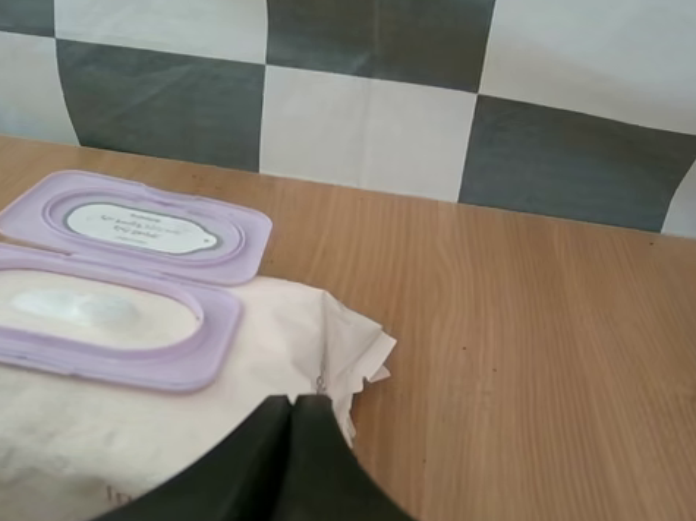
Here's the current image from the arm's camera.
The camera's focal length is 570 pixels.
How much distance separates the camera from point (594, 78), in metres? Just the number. 0.369
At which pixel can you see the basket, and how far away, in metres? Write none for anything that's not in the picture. none
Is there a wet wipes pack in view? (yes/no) yes
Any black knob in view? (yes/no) no
